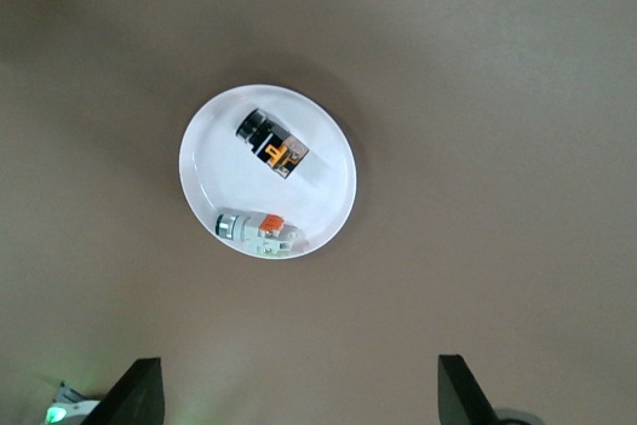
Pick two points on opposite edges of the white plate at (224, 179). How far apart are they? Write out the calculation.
Physical span ≈ 18.3 cm
Edges: (179, 171), (355, 171)
Span in the image = 355 - 179 = 176 px
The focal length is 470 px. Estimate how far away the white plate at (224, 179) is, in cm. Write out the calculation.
Distance from the camera = focal length · physical span / span in the image = 470 · 18.3 / 176 = 48.9 cm
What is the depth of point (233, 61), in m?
0.453
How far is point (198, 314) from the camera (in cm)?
56.7
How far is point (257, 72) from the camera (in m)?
0.453
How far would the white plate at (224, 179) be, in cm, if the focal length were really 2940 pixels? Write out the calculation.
Distance from the camera = focal length · physical span / span in the image = 2940 · 18.3 / 176 = 305.7 cm
